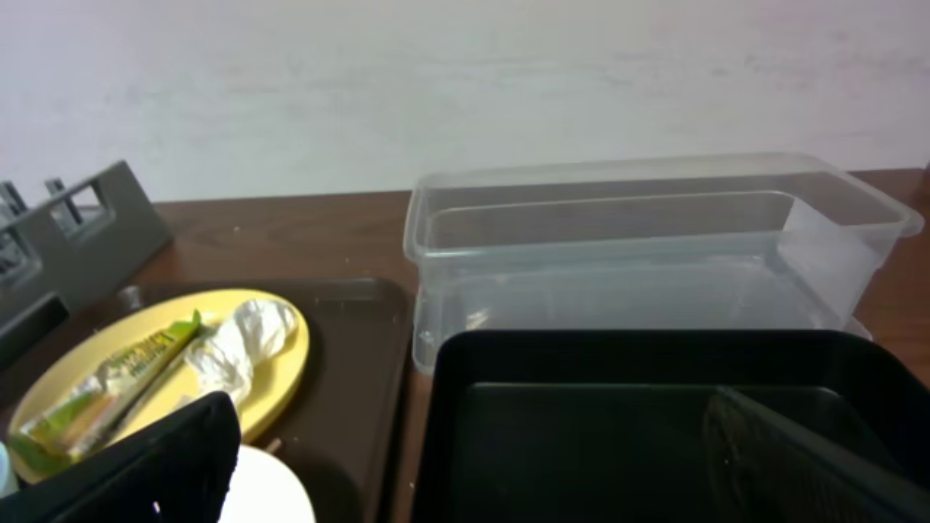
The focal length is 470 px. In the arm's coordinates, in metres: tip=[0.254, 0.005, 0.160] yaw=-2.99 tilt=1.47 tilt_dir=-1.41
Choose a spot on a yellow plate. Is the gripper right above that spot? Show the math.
Yellow plate: pixel (276, 379)
Going straight down, the gripper lands: below the picture
Error right in the picture ≈ -0.146 m
Error up in the picture ≈ 0.180 m
Picture right, in the arm's axes = (cos(yaw), sin(yaw)) = (cos(-2.99), sin(-2.99)) = (-0.989, -0.151)
Picture up, in the arm's axes = (-sin(yaw), cos(yaw)) = (0.151, -0.989)
Move = error right * picture right + error up * picture up = -0.146 * (-0.989, -0.151) + 0.180 * (0.151, -0.989) = (0.172, -0.156) m
Target = tip + move = (0.254, 0.005) + (0.172, -0.156) = (0.426, -0.151) m
Length of the move = sqrt(0.172^2 + (-0.156)^2) = 0.232 m
Lined up (within 0.02 m)? 0.232 >= 0.02, so no
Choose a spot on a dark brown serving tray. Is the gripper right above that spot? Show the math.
Dark brown serving tray: pixel (334, 427)
Going straight down, the gripper lands: below the picture
Error right in the picture ≈ -0.096 m
Error up in the picture ≈ 0.140 m
Picture right, in the arm's axes = (cos(yaw), sin(yaw)) = (cos(-2.99), sin(-2.99)) = (-0.989, -0.151)
Picture up, in the arm's axes = (-sin(yaw), cos(yaw)) = (0.151, -0.989)
Move = error right * picture right + error up * picture up = -0.096 * (-0.989, -0.151) + 0.140 * (0.151, -0.989) = (0.116, -0.124) m
Target = tip + move = (0.254, 0.005) + (0.116, -0.124) = (0.370, -0.119) m
Length of the move = sqrt(0.116^2 + (-0.124)^2) = 0.170 m
Lined up (within 0.02 m)? 0.170 >= 0.02, so no
